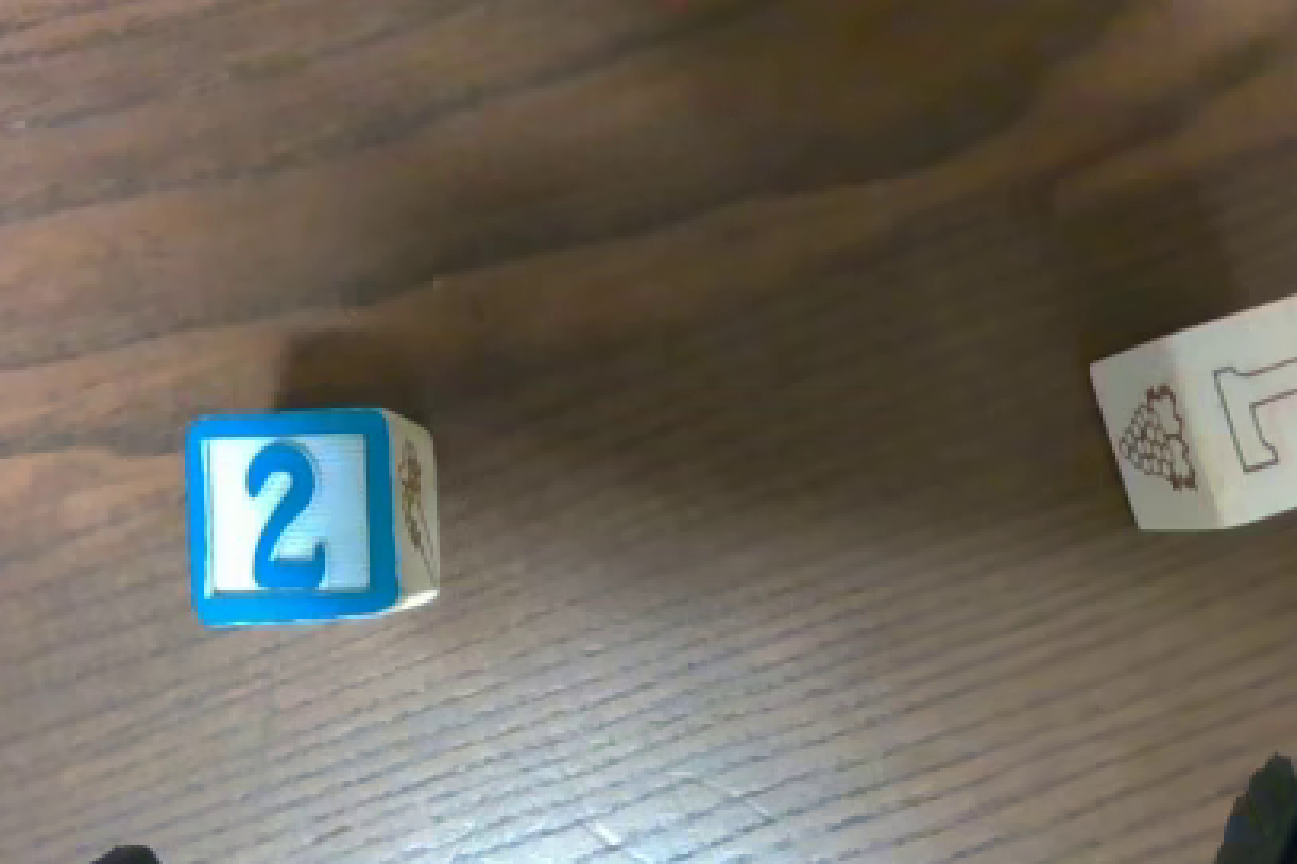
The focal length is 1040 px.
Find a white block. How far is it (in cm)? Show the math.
Pixel: (1244, 403)
Opposite edges: (1219, 323), (1279, 512)
Size in pixels = sqrt((1279 - 1219)^2 + (512 - 323)^2) = 198 px
Actual size ≈ 2.9 cm
Distance = focal length * actual size / size in pixels = 1040 * 2.9 / 198 = 15.2 cm
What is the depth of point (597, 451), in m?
0.180
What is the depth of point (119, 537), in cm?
17.8
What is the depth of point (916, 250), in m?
0.182
